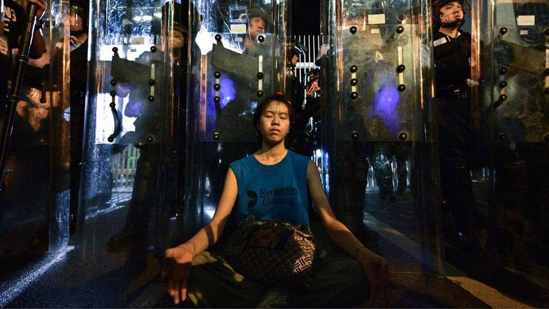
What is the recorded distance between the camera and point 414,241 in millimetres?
2615

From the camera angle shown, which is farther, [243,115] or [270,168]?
[243,115]

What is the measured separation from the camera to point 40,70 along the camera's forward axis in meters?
2.94

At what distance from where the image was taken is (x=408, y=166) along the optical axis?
2.68m

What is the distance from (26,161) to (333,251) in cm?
305

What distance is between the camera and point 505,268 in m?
2.56

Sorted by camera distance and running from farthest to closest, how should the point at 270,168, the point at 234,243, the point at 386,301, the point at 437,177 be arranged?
the point at 437,177, the point at 270,168, the point at 234,243, the point at 386,301

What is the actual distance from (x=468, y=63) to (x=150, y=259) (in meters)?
3.88

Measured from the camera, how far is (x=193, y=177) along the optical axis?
9.20ft

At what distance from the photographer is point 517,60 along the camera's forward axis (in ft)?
8.87

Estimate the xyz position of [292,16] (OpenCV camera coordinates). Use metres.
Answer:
(0.37, -2.84, 5.99)

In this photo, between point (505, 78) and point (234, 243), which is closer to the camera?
point (234, 243)

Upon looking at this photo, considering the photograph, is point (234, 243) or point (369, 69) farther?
point (369, 69)

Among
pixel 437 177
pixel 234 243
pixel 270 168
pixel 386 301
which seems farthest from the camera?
pixel 437 177

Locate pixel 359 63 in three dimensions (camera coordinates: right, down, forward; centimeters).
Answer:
(81, -86, 276)

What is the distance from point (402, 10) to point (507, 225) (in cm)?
220

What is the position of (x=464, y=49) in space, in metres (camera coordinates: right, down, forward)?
(2.09, -1.16, 3.22)

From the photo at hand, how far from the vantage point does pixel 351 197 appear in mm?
2748

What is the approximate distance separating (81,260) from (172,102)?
170 cm

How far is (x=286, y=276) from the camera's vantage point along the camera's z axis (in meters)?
1.35

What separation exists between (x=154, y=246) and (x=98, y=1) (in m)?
2.54

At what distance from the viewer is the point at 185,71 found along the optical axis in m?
3.66

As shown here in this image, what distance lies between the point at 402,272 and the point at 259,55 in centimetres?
238
